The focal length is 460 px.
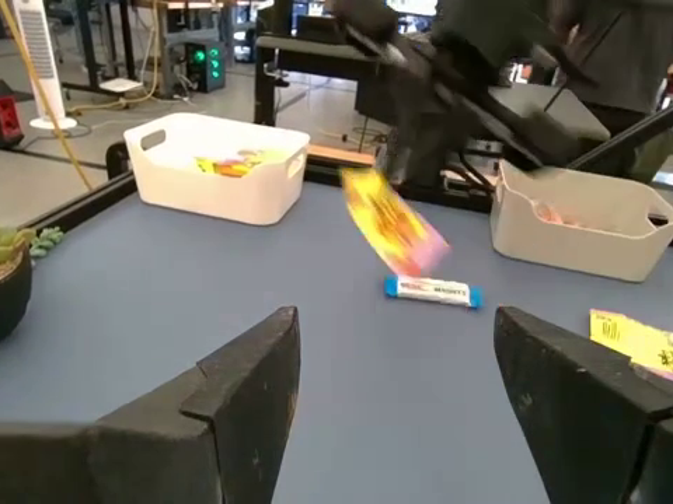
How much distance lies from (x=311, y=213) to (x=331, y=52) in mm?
562

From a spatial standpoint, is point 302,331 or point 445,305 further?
point 445,305

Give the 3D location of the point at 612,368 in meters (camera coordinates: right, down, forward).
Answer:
(0.044, 0.019, 0.070)

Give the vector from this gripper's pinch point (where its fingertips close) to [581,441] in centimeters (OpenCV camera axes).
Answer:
(2.4, 1.0, -3.8)

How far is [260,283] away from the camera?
43.5cm

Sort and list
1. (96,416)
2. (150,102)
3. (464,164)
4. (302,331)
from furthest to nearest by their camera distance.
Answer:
(150,102) > (464,164) > (302,331) > (96,416)

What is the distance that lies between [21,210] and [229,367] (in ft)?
8.49

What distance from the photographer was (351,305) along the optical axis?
41.6 cm

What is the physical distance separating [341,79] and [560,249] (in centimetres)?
68.9

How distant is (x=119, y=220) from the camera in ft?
1.70

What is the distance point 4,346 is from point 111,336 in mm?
69

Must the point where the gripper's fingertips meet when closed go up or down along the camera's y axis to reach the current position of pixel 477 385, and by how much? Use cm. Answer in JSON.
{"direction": "down", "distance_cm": 8.2}

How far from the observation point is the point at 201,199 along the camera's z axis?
20.97 inches

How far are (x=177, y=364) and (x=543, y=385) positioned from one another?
0.988 ft

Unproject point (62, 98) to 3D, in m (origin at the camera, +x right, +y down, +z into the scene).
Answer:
(-2.061, -1.157, 3.506)

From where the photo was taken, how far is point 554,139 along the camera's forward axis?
0.933ft

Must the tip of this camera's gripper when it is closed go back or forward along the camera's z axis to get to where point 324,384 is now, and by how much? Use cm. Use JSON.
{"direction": "forward", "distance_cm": 22.0}

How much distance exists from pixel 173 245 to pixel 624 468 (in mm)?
470

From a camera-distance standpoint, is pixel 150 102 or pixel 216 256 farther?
pixel 150 102

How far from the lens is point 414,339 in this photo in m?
0.38

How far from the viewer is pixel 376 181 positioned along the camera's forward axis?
0.32 m

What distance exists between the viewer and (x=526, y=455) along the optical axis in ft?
0.94

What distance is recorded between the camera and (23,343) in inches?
13.35

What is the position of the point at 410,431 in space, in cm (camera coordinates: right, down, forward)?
(4.9, 12.0, 29.8)

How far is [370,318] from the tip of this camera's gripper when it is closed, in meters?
0.30

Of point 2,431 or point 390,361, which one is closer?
point 2,431

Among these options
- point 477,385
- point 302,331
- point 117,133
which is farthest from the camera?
point 117,133
